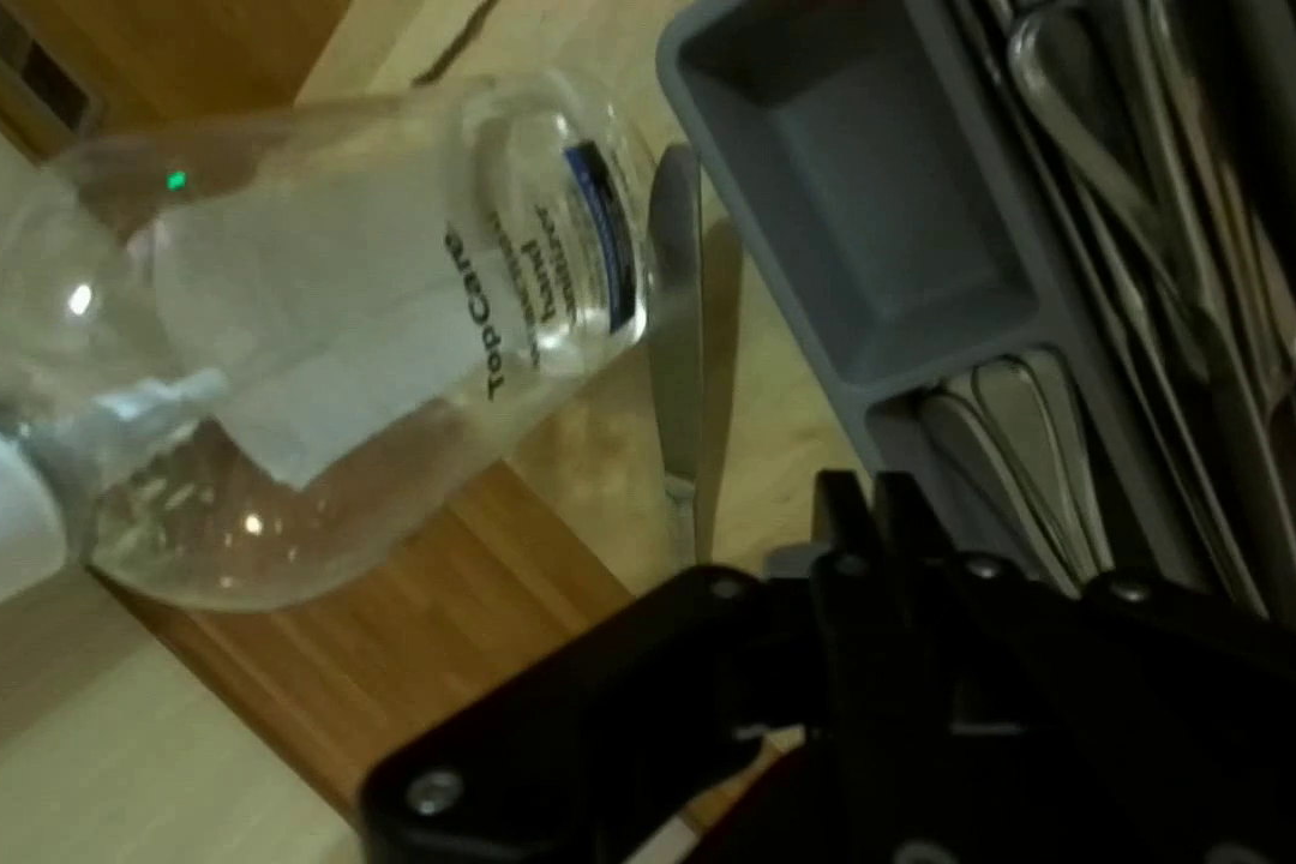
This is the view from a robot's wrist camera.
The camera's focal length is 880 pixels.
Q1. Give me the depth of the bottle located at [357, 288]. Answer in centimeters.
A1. 17.2 cm.

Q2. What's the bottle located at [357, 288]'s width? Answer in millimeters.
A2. 101 mm.

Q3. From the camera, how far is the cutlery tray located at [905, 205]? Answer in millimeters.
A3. 272 mm.

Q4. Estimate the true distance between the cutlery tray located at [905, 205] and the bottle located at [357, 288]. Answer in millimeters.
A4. 170 mm.

